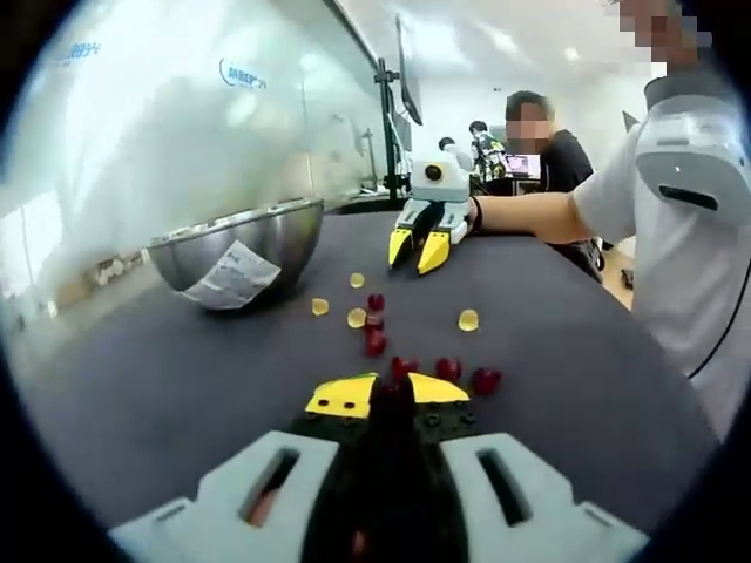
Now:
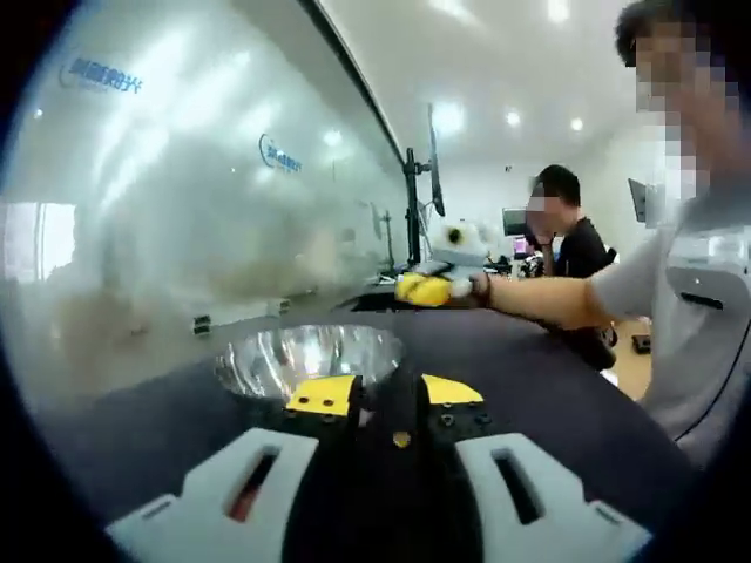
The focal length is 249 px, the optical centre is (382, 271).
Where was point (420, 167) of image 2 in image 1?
[392, 74]
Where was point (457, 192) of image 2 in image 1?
[444, 112]
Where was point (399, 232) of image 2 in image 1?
[379, 148]
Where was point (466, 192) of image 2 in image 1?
[454, 112]
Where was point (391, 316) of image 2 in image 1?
[361, 219]
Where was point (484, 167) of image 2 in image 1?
[472, 88]
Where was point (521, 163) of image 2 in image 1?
[512, 87]
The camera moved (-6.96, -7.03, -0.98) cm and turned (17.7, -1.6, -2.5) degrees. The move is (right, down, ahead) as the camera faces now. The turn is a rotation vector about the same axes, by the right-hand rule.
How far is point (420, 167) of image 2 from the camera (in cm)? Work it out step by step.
In image 1: (392, 74)
Lens distortion: too large to triangulate
Depth ≈ 111.6 cm
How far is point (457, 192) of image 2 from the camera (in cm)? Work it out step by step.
In image 1: (444, 112)
Lens distortion: too large to triangulate
Depth ≈ 373.2 cm
